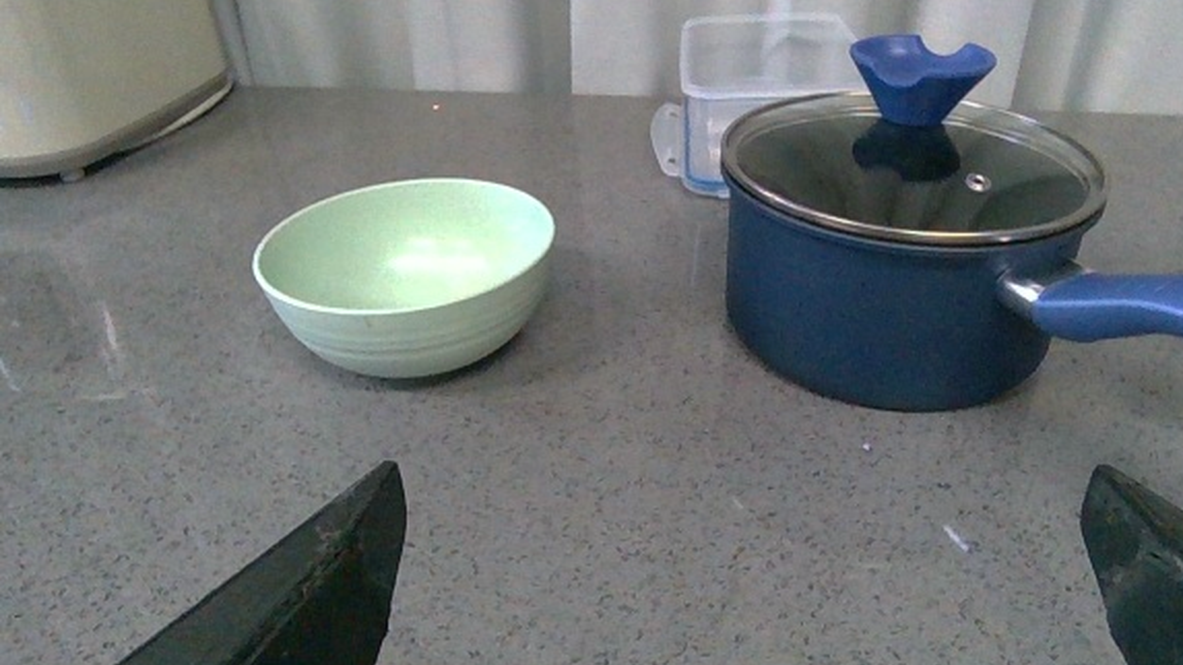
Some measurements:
How far should the jaws open to grab the green bowl (millimeters)? Answer: 113 mm
please estimate depth for the green bowl
Report lengths in millimeters. Answer: 426 mm
